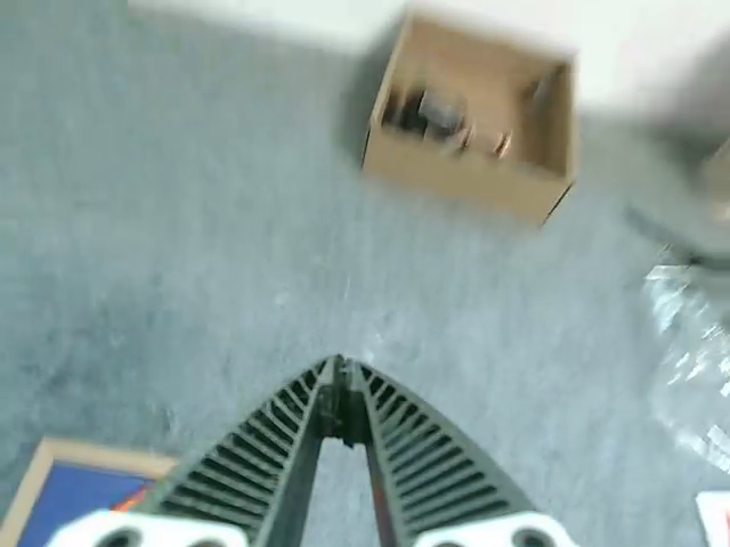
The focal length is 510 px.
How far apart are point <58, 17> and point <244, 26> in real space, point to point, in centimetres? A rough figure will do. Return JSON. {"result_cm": 15}
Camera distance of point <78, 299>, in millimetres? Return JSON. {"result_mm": 309}
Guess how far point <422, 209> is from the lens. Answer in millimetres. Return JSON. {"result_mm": 392}
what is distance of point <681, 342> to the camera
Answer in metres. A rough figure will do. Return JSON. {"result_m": 0.37}
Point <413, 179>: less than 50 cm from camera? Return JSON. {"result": true}
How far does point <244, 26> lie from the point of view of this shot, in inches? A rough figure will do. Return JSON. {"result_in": 19}
